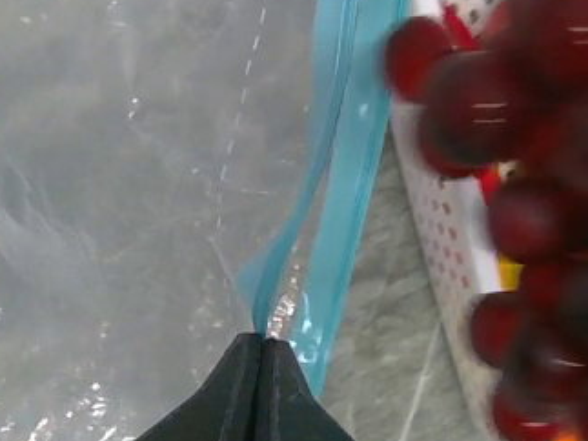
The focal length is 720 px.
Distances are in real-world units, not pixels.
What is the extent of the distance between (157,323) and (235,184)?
7.1 centimetres

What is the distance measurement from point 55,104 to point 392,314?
0.19 metres

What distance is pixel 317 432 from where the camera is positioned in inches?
3.62

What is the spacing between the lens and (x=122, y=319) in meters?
0.31

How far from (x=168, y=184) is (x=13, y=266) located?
7.2 cm

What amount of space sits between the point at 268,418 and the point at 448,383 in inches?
12.05

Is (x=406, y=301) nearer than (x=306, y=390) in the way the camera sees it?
No

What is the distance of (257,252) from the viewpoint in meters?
0.33

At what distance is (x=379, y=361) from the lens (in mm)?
365

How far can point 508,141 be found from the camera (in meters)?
0.13

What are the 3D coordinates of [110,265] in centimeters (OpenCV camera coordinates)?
(-7.9, 2.0, 30.6)

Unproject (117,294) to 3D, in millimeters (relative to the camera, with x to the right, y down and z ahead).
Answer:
(-77, 32, 308)

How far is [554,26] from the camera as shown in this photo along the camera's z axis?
0.393 ft

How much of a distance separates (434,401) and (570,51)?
29.3cm

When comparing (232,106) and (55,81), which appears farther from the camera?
(232,106)

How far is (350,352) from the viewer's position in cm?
35.7

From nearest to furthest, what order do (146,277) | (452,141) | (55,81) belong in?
(452,141), (55,81), (146,277)

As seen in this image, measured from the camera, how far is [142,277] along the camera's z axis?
31.2cm

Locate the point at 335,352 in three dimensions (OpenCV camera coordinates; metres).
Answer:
(0.021, 0.066, 0.354)

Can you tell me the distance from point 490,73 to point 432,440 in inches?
11.74

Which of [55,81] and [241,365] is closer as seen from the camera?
[241,365]

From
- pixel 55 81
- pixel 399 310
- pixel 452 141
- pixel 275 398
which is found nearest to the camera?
pixel 275 398

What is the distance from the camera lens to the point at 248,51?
0.32 meters
